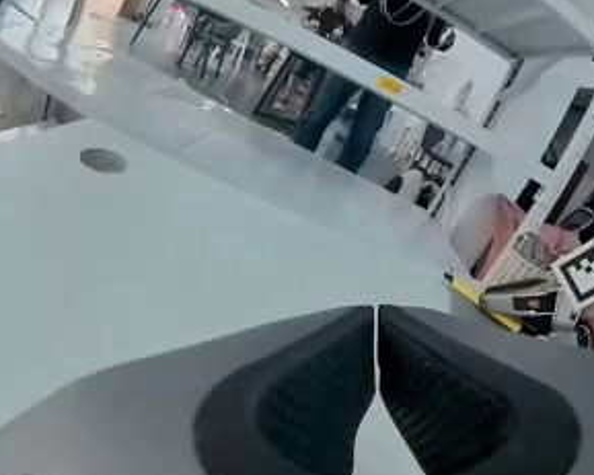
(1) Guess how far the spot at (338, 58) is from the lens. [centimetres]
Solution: around 63.7 cm
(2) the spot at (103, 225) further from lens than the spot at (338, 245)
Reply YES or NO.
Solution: NO
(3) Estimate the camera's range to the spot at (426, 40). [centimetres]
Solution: around 113.9 cm
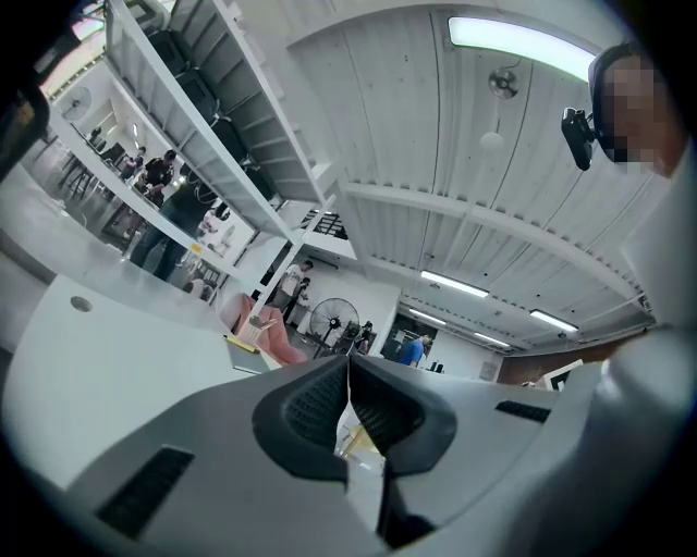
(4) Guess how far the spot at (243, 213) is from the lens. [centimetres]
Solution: around 129.4 cm
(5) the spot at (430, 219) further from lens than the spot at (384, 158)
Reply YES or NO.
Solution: YES
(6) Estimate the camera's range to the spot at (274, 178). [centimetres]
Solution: around 137.9 cm
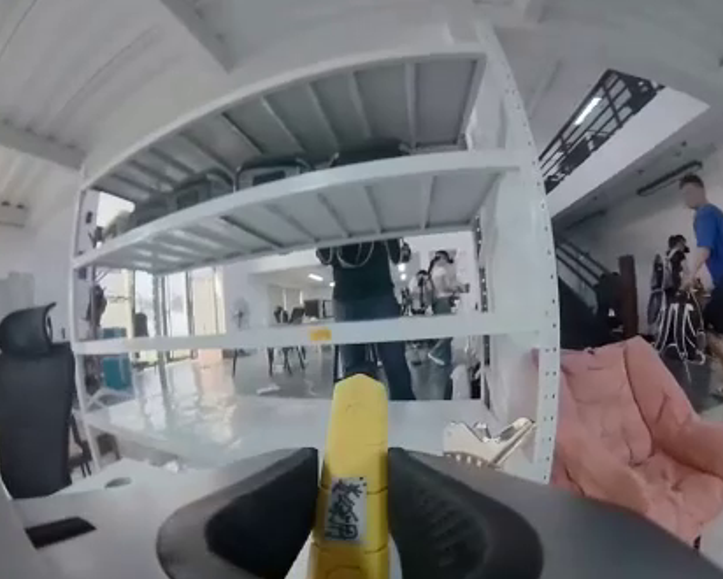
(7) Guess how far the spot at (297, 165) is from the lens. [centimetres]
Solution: around 93.6 cm
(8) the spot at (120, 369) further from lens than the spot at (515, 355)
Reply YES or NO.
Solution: YES
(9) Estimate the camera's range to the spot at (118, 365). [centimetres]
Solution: around 290.7 cm
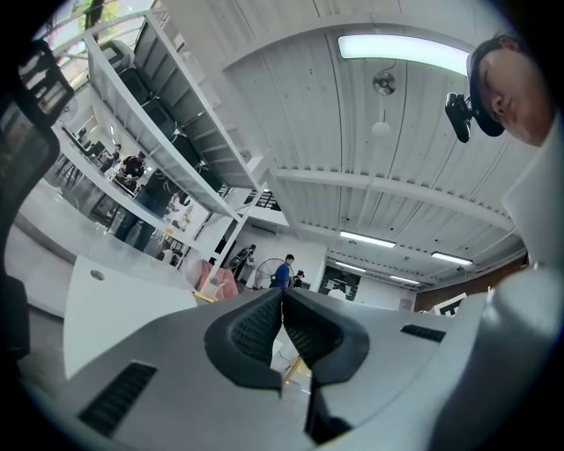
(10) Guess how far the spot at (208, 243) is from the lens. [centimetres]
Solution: around 158.6 cm
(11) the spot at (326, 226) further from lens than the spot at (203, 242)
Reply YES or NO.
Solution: YES
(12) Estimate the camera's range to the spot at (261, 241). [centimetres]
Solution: around 575.3 cm
